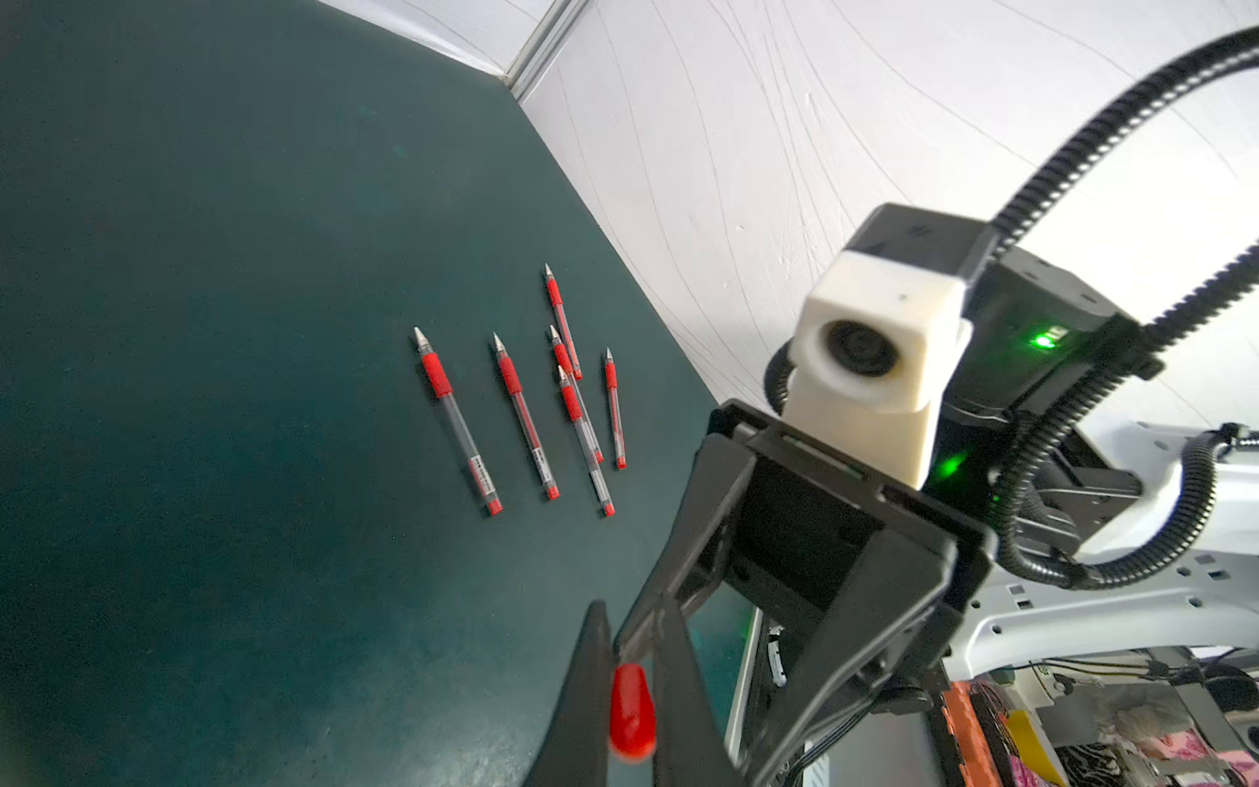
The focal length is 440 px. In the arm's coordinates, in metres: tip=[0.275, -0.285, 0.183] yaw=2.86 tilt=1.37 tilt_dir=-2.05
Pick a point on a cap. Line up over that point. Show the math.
Cap: at (631, 711)
Going straight down, the gripper lands at: (326, 750)
Offset right in the picture ≈ -0.002 m
Offset up in the picture ≈ -0.014 m (measured parallel to the ground, though from here the point appears above the landing spot)
Picture right, in the arm's axes = (cos(yaw), sin(yaw)) = (cos(2.86), sin(2.86)) = (-0.961, 0.278)
Picture up, in the arm's axes = (-sin(yaw), cos(yaw)) = (-0.278, -0.961)
Move = offset right × picture right + offset up × picture up = -0.002 × (-0.961, 0.278) + (-0.014) × (-0.278, -0.961) = (0.006, 0.013) m
Goal = tip + move = (0.275, -0.285) + (0.006, 0.013) = (0.281, -0.272) m
Distance to move = √(0.006² + 0.013²) = 0.014 m
Lined up before moving (within 0.02 m)? 0.014 < 0.02, so yes
